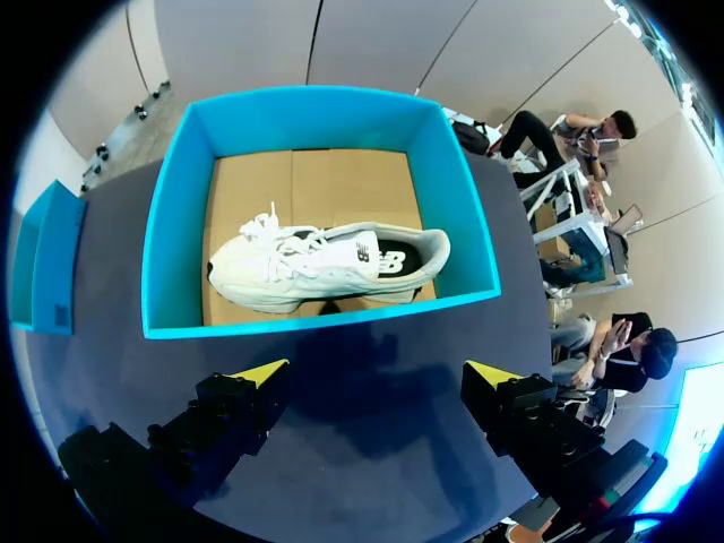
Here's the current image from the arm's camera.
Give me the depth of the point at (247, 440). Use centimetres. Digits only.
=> 6.1
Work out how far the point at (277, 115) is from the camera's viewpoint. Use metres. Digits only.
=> 0.263
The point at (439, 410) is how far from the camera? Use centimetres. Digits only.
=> 33.9
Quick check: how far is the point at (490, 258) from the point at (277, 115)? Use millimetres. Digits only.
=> 346
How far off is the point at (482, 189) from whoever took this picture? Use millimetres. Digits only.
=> 464
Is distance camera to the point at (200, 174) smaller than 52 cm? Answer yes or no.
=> Yes.
